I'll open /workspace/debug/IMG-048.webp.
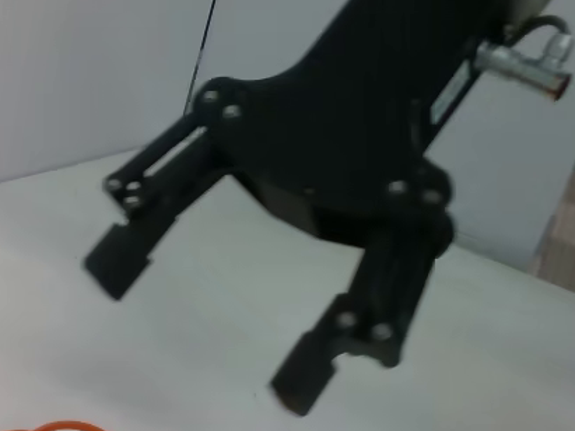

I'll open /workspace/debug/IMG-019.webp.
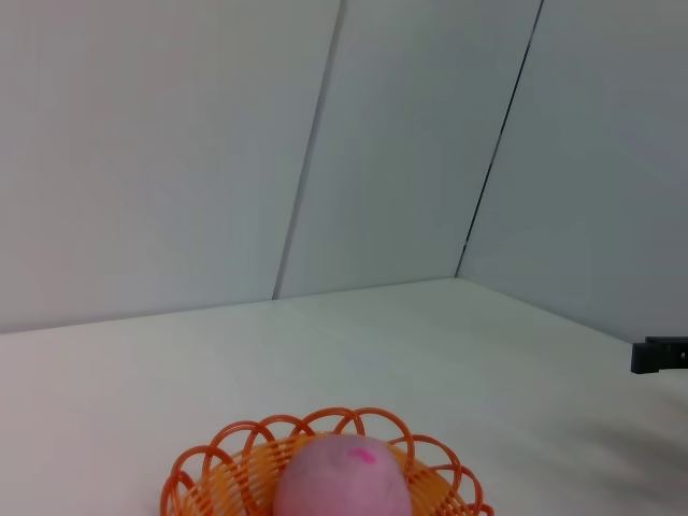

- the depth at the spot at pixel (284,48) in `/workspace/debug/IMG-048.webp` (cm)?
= 86.6
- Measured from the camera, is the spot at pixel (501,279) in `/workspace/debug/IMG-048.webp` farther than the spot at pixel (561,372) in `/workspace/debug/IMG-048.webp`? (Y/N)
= Y
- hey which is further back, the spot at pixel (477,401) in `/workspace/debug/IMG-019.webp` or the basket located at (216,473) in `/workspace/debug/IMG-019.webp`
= spot at pixel (477,401) in `/workspace/debug/IMG-019.webp`
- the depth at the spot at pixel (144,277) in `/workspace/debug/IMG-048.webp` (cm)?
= 56.5
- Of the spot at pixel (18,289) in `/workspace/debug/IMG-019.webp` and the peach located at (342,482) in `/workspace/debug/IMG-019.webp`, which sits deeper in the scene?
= spot at pixel (18,289) in `/workspace/debug/IMG-019.webp`
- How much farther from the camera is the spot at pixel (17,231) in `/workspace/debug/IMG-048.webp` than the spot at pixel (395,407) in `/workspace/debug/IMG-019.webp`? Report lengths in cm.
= 8.2
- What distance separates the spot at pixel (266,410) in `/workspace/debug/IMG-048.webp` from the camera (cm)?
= 45.5
